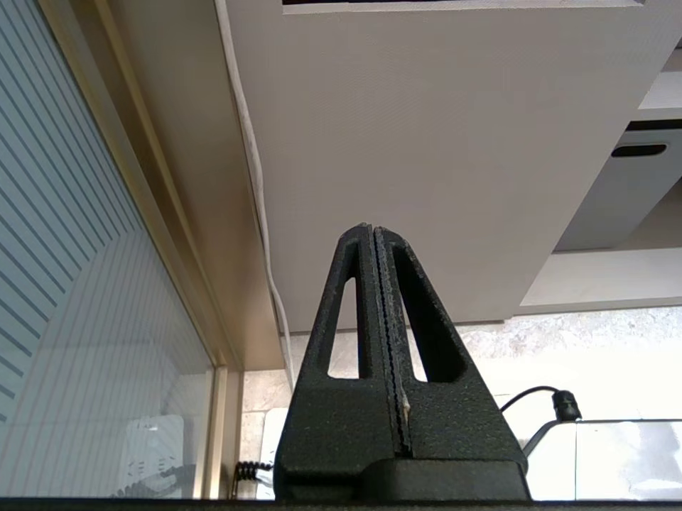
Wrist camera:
Relative to the camera, the point at (72,481) sits at a depth of 11.5 inches.
Seen from the camera, the point at (540,382) lies at a depth of 30.2 inches.
For the point at (239,439) versus the point at (665,289), closer to the camera is the point at (239,439).
Seen from the camera, the point at (639,228) lies at a depth of 36.3 inches.
The range from the camera to the point at (200,220) is 17.8 inches.
